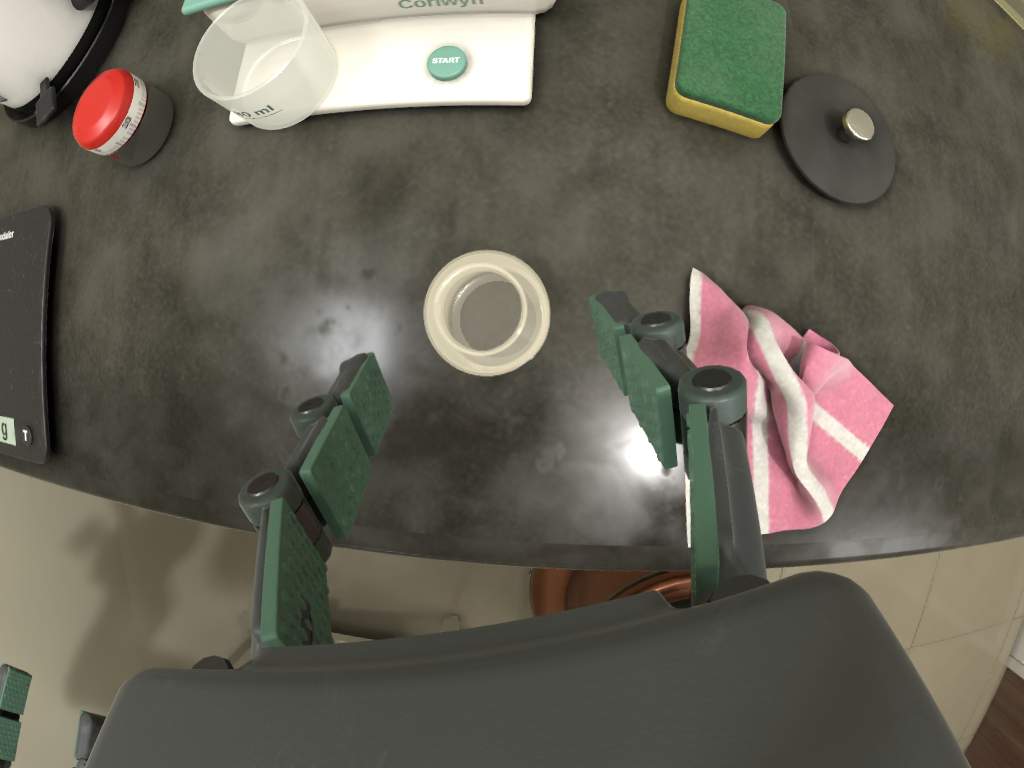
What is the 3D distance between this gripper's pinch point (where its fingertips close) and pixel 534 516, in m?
0.15

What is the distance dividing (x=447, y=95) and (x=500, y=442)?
0.673 ft

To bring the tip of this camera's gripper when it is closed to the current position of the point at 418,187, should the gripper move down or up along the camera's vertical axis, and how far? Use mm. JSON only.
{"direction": "up", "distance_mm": 113}

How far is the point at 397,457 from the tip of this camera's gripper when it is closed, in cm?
14.8

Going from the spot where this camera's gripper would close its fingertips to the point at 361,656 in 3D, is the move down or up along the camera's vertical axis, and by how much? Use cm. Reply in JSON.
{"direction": "down", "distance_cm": 3.5}

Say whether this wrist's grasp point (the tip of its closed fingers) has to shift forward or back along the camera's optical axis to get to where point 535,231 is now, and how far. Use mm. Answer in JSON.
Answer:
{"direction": "forward", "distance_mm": 112}

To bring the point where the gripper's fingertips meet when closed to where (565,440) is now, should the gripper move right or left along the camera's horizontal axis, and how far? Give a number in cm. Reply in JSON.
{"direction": "right", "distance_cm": 3.9}

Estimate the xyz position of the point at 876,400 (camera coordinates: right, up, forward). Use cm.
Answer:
(23.8, -1.1, 27.6)

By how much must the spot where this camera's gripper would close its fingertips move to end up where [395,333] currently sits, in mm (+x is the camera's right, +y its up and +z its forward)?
(-59, 26, 121)

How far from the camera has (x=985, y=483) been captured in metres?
0.28

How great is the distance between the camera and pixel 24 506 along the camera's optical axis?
428 mm

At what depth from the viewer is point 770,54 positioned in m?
0.23

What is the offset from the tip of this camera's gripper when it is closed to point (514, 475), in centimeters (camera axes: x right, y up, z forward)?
(1.0, -5.6, 12.4)

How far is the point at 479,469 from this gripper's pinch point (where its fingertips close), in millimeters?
136

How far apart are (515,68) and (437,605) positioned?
1.22 m

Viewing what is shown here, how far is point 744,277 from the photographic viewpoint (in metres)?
0.28

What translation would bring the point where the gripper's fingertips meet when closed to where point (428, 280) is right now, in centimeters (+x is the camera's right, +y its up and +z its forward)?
(-4.0, 5.6, 11.8)

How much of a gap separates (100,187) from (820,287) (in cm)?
53.0

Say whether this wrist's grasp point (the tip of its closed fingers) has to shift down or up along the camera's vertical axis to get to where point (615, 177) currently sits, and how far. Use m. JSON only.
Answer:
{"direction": "up", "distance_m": 0.117}

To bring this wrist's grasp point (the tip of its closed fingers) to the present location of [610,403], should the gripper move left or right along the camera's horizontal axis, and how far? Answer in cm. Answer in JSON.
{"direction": "right", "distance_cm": 6.4}
